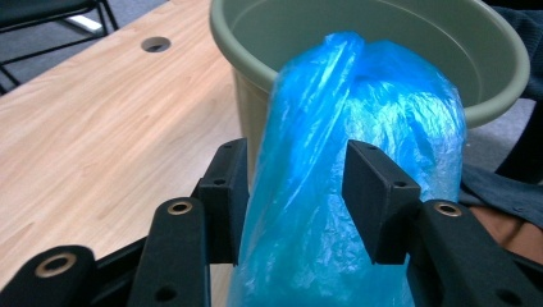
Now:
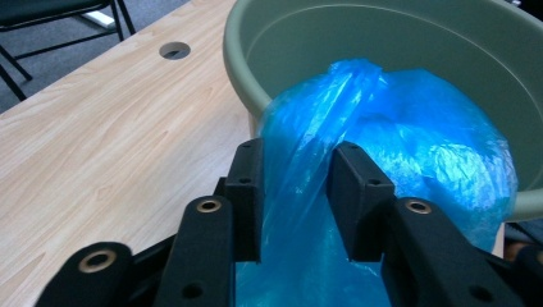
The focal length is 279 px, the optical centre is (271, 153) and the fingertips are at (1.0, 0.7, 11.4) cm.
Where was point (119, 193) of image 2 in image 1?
[103, 170]
